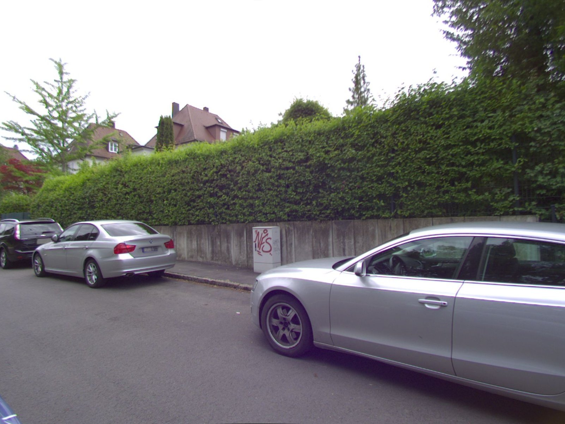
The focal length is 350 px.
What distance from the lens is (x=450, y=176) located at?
6.30m

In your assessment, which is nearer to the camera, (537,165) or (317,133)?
(537,165)

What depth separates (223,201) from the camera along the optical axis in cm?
1020

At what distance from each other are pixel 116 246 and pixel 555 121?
7844 millimetres

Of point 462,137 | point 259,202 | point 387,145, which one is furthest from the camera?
point 259,202

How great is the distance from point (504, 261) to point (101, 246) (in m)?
6.92

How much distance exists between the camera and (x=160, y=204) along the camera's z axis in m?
11.3

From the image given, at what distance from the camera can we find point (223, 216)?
9589 millimetres

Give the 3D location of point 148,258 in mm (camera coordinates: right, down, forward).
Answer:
(-2864, 962, 7329)

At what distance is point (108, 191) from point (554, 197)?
13.3 meters

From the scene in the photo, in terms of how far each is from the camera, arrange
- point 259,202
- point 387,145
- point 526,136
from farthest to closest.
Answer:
point 259,202, point 387,145, point 526,136

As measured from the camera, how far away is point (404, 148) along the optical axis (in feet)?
26.1

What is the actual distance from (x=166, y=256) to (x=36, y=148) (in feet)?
87.9

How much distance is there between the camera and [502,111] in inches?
234

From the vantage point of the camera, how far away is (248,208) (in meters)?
9.20

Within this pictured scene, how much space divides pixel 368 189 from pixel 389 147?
0.94 meters

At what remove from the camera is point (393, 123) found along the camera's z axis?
7163mm

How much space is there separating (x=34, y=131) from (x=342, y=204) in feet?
87.6

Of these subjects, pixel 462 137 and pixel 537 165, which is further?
pixel 462 137

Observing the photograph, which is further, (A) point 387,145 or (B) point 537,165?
(A) point 387,145

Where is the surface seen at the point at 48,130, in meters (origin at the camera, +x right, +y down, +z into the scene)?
(-17.95, -6.10, 25.93)

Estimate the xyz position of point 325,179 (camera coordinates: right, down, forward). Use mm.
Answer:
(938, -712, 7938)

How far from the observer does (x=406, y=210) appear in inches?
267
